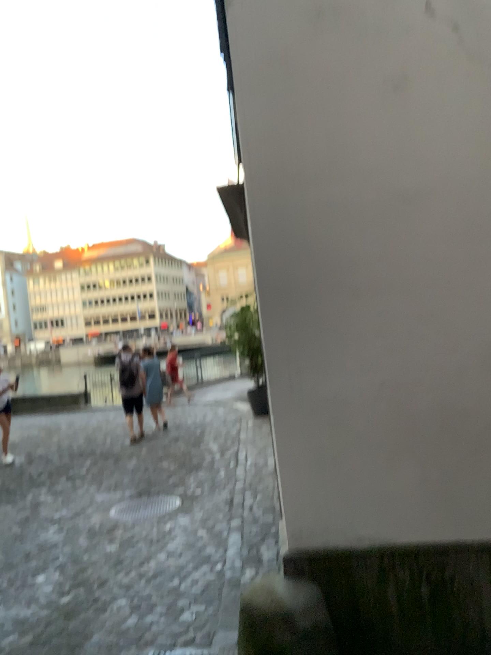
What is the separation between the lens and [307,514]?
241 cm

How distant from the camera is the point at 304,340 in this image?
241 cm

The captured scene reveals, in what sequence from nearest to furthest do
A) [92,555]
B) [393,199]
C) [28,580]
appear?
[393,199] → [28,580] → [92,555]

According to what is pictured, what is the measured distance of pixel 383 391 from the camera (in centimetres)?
237

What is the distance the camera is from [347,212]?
2363mm

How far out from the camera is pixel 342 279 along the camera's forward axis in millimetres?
2379

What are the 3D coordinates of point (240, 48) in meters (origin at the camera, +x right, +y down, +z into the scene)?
(-0.02, -1.18, 2.39)

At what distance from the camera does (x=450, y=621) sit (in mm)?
2312

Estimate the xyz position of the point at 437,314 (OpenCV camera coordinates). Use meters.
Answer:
(0.82, -0.02, 2.33)

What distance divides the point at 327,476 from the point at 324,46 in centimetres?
187

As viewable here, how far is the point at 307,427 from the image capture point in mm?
2406

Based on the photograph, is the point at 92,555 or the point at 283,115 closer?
the point at 283,115

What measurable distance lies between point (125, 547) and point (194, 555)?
0.59m

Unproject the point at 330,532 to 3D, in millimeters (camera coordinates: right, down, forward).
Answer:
(374, 927, 2402)

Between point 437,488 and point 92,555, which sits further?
point 92,555

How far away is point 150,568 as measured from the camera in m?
3.97

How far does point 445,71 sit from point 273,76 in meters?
0.72

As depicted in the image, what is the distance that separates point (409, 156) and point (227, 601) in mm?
2762

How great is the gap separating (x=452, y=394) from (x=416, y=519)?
1.84 feet

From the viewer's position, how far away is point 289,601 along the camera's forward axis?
2.21m

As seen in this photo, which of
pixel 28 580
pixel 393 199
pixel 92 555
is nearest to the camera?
pixel 393 199

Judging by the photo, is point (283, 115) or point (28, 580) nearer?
point (283, 115)

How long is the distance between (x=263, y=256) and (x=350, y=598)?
1.54 m
